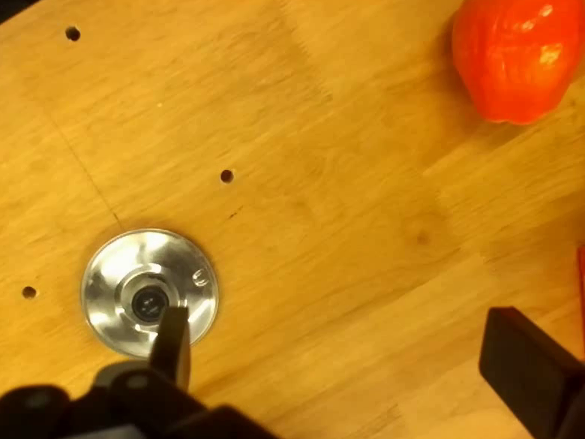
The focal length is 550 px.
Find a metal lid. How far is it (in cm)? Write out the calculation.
Pixel: (148, 273)
Opposite edges: (83, 311), (213, 271)
Apparent size = √((213 − 83)² + (311 − 271)²) = 136 px
Actual size ≈ 9.4 cm
Distance = focal length × actual size / apparent size = 550 × 9.4 / 136 = 38.0 cm
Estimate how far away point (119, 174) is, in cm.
37.1
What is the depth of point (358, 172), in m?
0.389
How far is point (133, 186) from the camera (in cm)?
37.4
